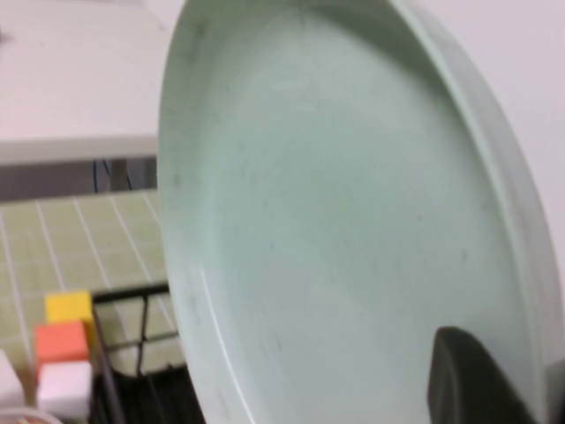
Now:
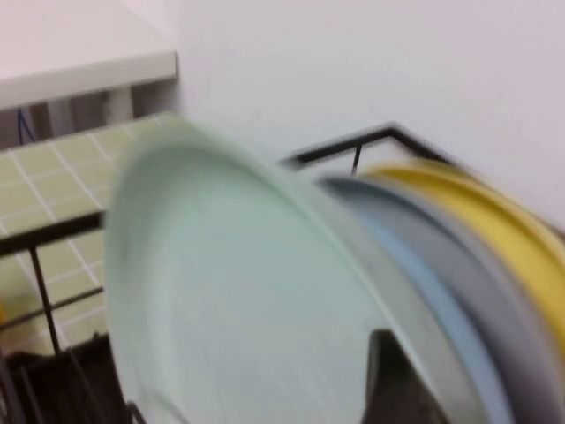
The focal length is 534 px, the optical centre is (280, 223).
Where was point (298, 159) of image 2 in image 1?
hidden
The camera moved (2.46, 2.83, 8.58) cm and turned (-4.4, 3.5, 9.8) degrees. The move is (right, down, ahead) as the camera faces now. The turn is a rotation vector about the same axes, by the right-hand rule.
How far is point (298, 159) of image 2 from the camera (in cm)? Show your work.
Same point in image 1: hidden, so can't triangulate
Depth ≈ 37.1 cm
